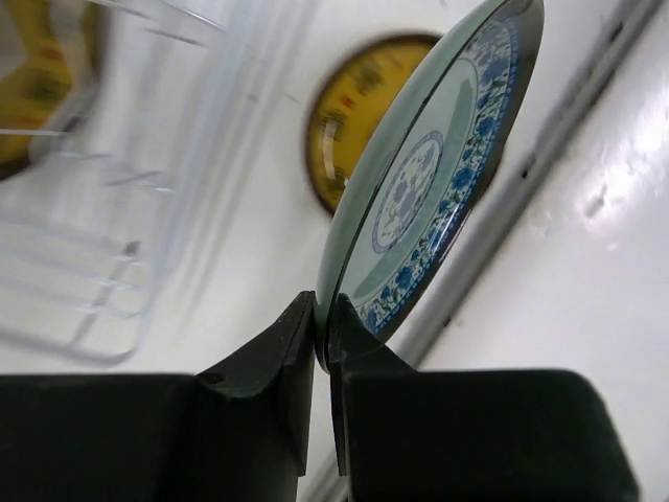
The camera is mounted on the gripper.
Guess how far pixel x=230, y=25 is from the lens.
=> ~259mm
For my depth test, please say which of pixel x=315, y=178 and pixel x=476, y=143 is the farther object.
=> pixel x=315, y=178
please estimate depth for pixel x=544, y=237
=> ~356mm
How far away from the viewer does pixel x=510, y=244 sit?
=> ~354mm
